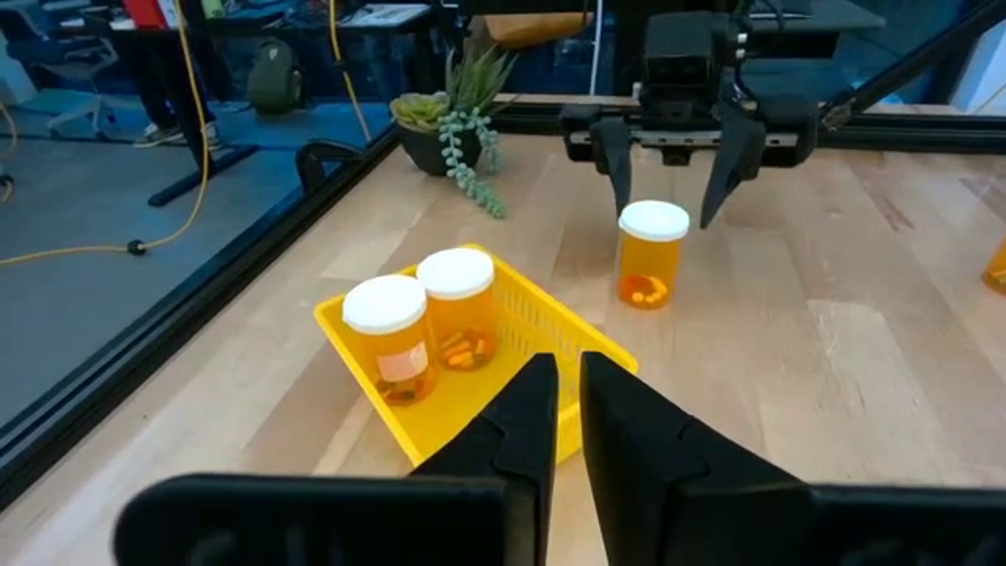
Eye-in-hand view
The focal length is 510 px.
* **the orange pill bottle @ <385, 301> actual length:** 7.3 centimeters
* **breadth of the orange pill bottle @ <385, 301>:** 3.6 centimeters
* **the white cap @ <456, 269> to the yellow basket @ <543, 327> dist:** 6.1 centimeters
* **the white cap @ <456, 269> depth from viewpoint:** 29.9 centimeters
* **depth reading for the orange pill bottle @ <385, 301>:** 27.8 centimeters
